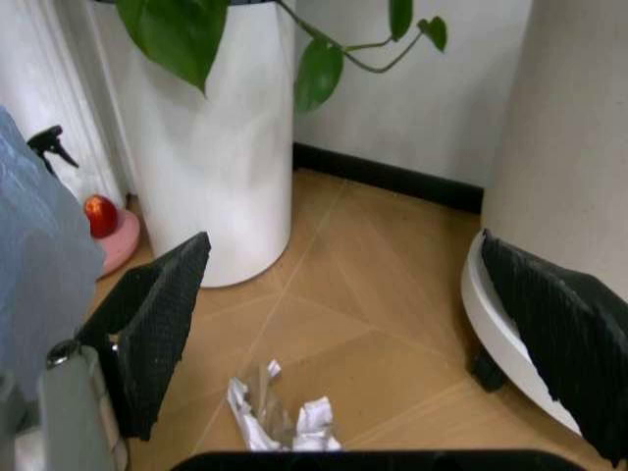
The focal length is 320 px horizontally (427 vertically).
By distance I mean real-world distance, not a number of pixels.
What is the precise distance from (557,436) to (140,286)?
0.64 metres

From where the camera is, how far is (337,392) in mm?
538

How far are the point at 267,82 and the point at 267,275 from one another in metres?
0.32

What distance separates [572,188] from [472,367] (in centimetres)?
29.1

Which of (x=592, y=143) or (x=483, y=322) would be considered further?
(x=483, y=322)

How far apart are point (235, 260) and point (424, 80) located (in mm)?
593

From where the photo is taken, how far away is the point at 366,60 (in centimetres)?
85.1

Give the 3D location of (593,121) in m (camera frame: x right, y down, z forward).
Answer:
(0.323, -0.100, 0.352)

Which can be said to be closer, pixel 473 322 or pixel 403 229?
pixel 473 322

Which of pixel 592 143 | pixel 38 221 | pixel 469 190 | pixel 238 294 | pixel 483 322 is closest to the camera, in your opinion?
pixel 38 221

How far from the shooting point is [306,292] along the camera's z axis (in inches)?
27.08

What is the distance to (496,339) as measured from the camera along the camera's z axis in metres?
0.49

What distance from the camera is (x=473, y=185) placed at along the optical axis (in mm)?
870

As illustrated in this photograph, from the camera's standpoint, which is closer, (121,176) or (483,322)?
(483,322)

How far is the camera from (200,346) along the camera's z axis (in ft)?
1.96

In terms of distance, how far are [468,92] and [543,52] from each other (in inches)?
15.52

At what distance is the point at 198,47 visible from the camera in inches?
15.21

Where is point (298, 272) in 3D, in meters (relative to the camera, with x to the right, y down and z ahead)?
(-0.023, 0.058, 0.727)

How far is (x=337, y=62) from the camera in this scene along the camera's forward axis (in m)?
0.42

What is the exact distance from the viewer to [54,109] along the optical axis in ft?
2.30

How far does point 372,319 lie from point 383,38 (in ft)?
1.78

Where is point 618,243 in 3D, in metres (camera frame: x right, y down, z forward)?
(0.348, 0.005, 0.348)

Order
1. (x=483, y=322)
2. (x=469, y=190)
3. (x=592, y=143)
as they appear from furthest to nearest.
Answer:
(x=469, y=190) > (x=483, y=322) > (x=592, y=143)
